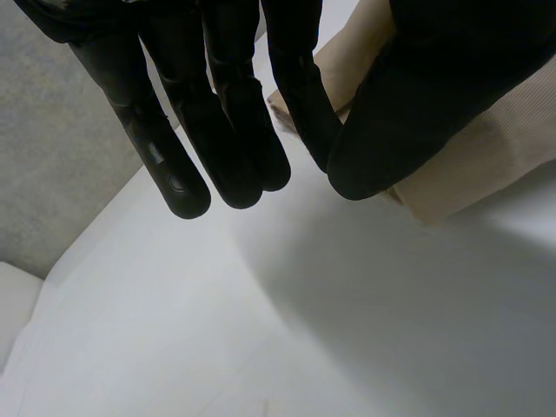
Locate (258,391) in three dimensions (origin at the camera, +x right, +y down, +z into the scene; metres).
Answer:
(-0.009, 0.084, 0.157)

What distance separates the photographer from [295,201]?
0.23 m

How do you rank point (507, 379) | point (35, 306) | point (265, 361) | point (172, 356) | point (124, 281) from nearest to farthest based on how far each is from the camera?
point (507, 379)
point (265, 361)
point (172, 356)
point (124, 281)
point (35, 306)

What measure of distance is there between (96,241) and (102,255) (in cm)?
7.9

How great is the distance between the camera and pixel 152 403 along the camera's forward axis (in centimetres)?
19.4

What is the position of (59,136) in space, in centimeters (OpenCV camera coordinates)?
(-36.8, -12.5, 56.7)

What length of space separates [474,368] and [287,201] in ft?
0.48

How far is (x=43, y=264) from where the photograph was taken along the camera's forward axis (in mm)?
626

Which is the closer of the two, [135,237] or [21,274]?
[135,237]

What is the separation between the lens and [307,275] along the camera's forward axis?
18.6cm

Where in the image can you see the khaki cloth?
(486, 148)

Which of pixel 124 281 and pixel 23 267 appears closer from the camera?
pixel 124 281

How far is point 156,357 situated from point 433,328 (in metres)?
0.17

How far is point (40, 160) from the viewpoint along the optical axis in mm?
568

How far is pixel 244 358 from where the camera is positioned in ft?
0.57

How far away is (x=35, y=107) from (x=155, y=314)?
478 millimetres

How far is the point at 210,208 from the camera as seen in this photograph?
1.010 feet

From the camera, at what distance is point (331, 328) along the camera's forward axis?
0.519 feet
